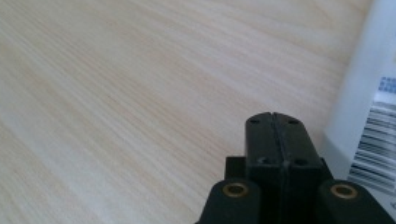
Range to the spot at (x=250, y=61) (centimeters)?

about 14.7 cm

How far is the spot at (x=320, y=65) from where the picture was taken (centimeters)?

about 13.5 cm

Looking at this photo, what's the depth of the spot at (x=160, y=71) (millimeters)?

about 160 mm

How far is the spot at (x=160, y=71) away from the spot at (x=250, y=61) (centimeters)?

about 4.5 cm

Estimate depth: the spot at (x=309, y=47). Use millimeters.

about 140 mm

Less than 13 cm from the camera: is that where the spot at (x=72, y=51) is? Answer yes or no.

no

